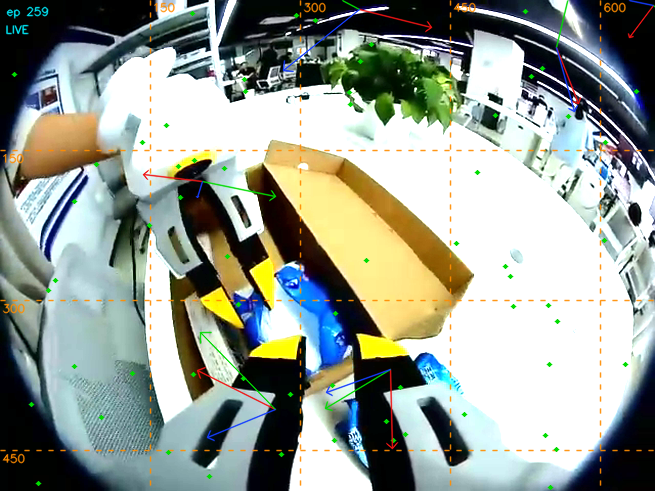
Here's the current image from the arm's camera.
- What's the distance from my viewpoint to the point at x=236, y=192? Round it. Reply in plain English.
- Looks like 6 in.
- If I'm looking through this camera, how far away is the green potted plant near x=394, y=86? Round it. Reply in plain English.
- 15 in from the camera.
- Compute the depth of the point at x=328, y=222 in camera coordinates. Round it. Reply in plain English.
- It's about 9 in away.
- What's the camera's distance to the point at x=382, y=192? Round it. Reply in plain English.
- 12 in, roughly.
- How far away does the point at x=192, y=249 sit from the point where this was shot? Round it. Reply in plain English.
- 5 in, roughly.
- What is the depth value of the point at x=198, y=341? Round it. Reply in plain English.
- I'd say 6 in.
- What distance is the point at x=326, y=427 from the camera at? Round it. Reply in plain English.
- The camera is 6 in from the point at x=326, y=427.
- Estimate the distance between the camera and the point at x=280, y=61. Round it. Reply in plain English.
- 150 in from the camera.
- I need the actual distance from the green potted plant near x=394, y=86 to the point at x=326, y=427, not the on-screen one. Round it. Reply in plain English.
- 24 in
